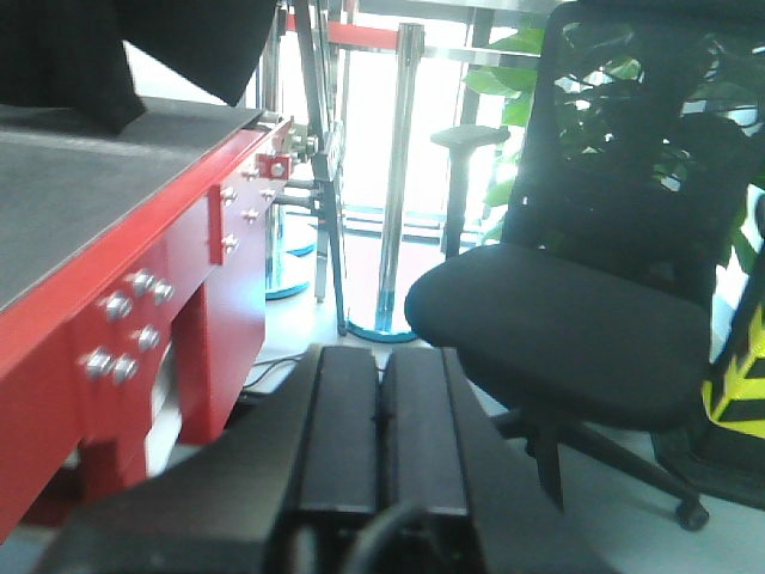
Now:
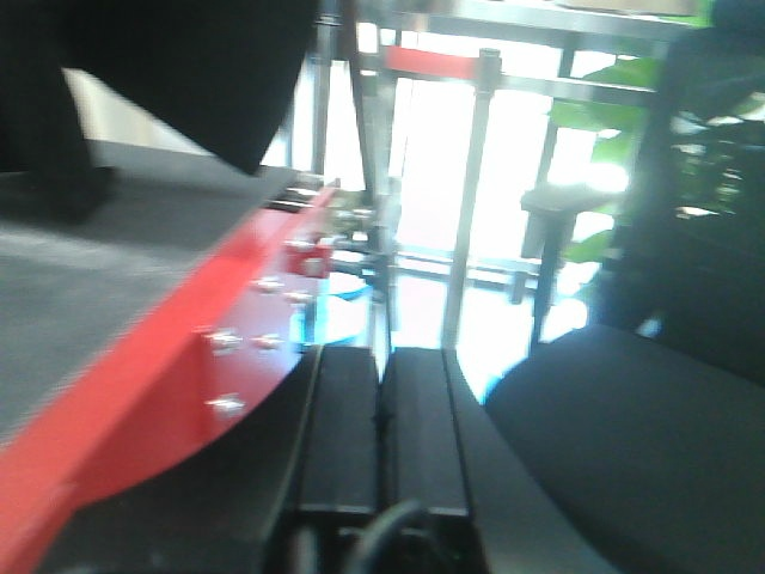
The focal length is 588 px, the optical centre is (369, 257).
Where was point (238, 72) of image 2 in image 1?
[226, 28]
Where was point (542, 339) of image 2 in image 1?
[459, 254]
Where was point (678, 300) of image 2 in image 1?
[564, 221]
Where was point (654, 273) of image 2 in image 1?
[545, 200]
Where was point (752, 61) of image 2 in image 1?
[611, 28]
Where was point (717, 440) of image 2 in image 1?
[586, 312]
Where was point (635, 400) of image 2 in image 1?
[528, 290]
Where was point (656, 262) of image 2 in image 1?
[547, 192]
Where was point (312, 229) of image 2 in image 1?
[282, 146]
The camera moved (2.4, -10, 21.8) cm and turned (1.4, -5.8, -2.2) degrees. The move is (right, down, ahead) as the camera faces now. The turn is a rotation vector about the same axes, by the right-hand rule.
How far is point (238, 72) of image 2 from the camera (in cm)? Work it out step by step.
Same point in image 1: (226, 28)
Lens distortion: small
With the camera's turn undone = (226, 28) rotated by (-1.4, 5.8, 2.2) degrees = (297, 44)
Shift in x = 297 - 238 = 59 px
Pixels from centre = 297 - 369 = -72 px
Depth = (focal length * move right - pixels from centre * move ahead) / shift = (588 * 2.4 - (-72) * 21.8) / 59 = (1411.2 - (-1569.6)) / 59 = 2980.8 / 59 = 50.5 cm
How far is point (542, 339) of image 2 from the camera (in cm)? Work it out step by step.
Same point in image 1: (459, 254)
Lens distortion: small
With the camera's turn undone = (459, 254) rotated by (-1.4, 5.8, 2.2) degrees = (521, 273)
Shift in y = 273 - 339 = -66 px
Pixels from centre = 273 - 257 = 16 px
Depth = (focal length * move down - pixels from centre * move ahead) / shift = (588 * (-10) - 16 * 21.8) / (-66) = (-5880 - 348.8) / (-66) = -6228.8 / (-66) = 94.4 cm
